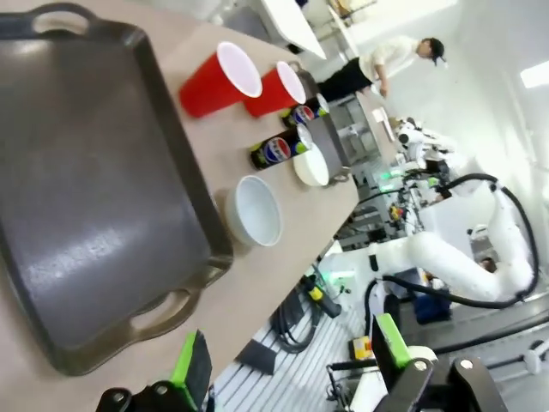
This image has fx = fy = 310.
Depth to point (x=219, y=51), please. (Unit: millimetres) The camera is 394 millimetres from point (x=219, y=51).
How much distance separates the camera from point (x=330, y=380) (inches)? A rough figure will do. 34 inches from the camera.
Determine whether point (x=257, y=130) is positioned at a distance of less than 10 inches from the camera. No.
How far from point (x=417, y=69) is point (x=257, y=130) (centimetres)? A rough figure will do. Roughly 449 centimetres in a straight line.
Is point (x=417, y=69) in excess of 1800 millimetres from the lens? Yes.
